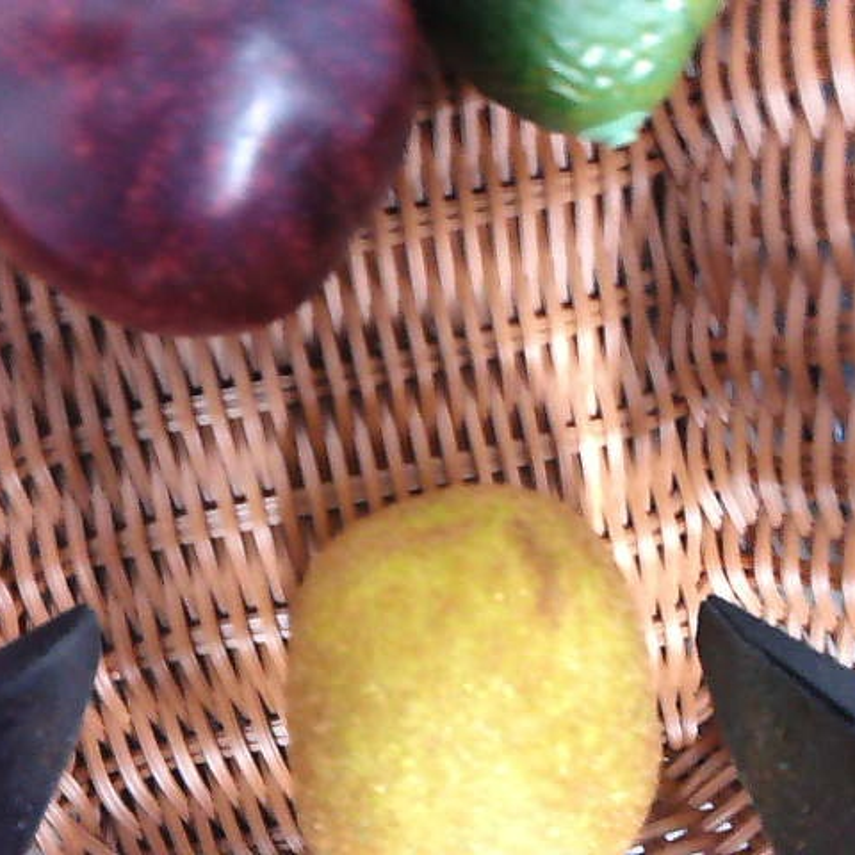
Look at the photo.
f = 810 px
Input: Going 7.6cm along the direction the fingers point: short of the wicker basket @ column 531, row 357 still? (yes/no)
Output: no
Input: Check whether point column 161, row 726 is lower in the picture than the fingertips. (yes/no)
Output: Yes.
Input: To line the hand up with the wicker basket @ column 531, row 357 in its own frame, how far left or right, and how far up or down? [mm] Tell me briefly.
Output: Shift 23mm right and 31mm up.
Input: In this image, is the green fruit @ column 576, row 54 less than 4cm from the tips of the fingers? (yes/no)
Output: no
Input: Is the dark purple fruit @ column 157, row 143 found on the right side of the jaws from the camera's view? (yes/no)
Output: no
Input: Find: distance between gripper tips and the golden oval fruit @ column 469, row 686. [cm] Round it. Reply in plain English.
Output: Straight-line range from the fingertips to the golden oval fruit @ column 469, row 686: 2cm.
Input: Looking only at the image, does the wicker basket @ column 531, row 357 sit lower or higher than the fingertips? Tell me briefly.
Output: The wicker basket @ column 531, row 357 is higher in the image.
